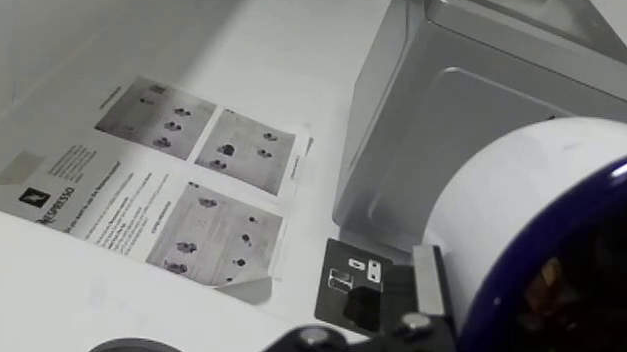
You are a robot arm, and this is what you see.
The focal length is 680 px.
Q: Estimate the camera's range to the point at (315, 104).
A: I'd say 111.5cm.
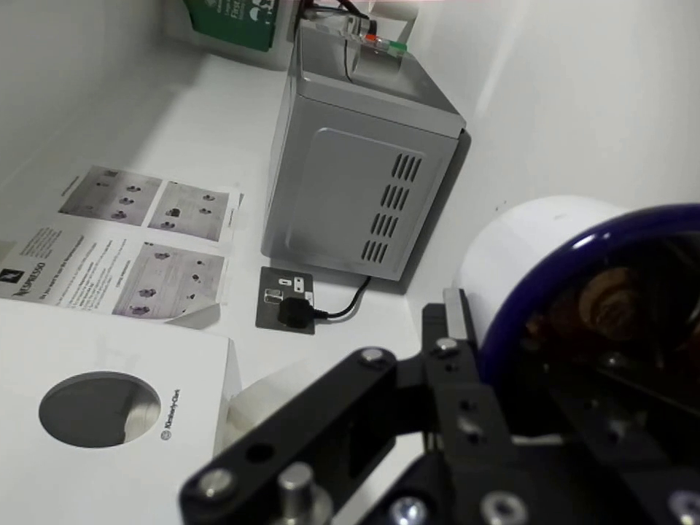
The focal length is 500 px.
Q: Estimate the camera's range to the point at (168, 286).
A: I'd say 71.7cm.
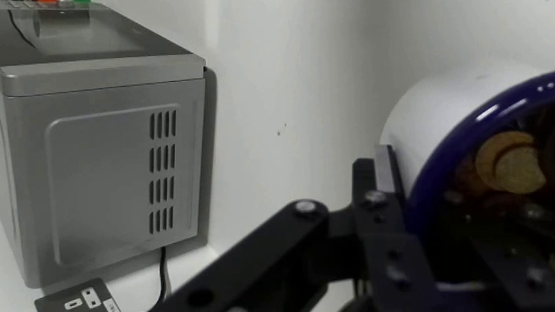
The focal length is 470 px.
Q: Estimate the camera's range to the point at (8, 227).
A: I'd say 65.7cm.
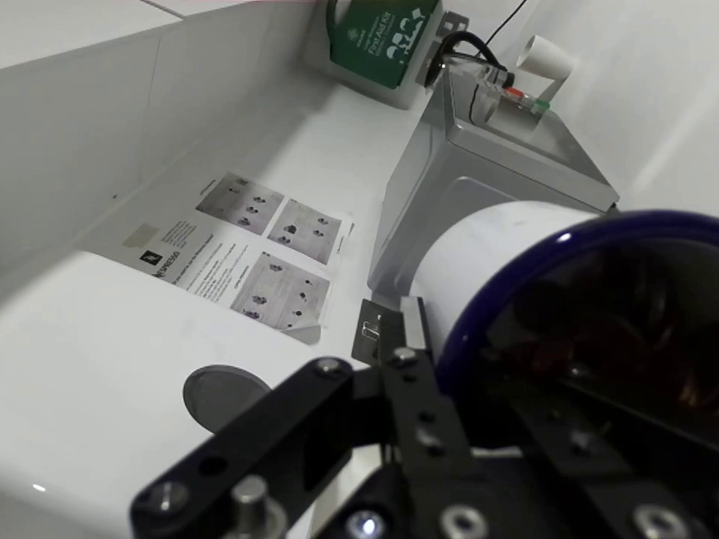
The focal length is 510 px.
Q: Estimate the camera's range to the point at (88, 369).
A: I'd say 38.3cm.
